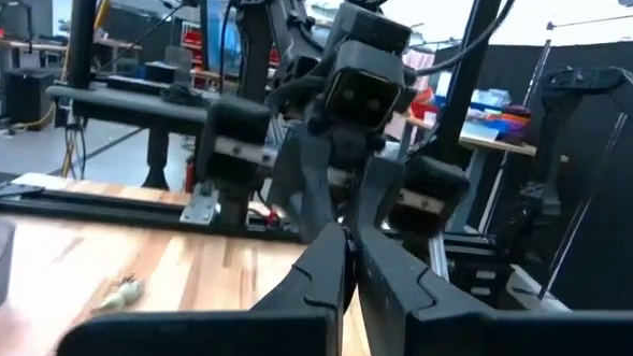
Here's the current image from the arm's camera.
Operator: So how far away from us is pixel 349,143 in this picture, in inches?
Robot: about 9.7 inches
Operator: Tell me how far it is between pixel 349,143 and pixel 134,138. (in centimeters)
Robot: about 431.1 centimeters
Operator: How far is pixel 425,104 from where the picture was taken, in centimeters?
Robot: about 251.5 centimeters
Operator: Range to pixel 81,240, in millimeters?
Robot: about 510 millimeters
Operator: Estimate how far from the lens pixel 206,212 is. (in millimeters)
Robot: about 629 millimeters
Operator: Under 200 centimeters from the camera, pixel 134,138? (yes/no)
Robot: no
